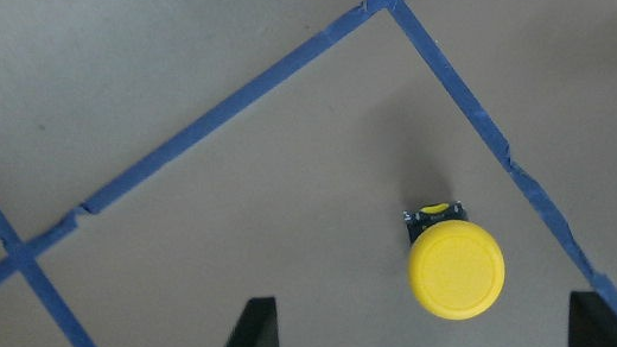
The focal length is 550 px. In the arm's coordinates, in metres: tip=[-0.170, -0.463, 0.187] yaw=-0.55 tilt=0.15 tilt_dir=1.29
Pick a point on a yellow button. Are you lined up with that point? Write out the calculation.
Yellow button: at (457, 266)
Where the gripper would land: (415, 245)
Gap right in the picture ≈ 0.019 m
Gap up in the picture ≈ -0.010 m
Picture right, in the arm's axes = (cos(yaw), sin(yaw)) = (cos(-0.55), sin(-0.55)) = (0.853, -0.523)
Picture up, in the arm's axes = (-sin(yaw), cos(yaw)) = (0.523, 0.853)
Move = gap right × picture right + gap up × picture up = 0.019 × (0.853, -0.523) + (-0.010) × (0.523, 0.853) = (0.011, -0.018) m
Goal = tip + move = (-0.170, -0.463) + (0.011, -0.018) = (-0.159, -0.481) m
Distance to move = √(0.011² + (-0.018)²) = 0.021 m
Lined up (within 0.02 m)? 0.021 ≥ 0.02, so no
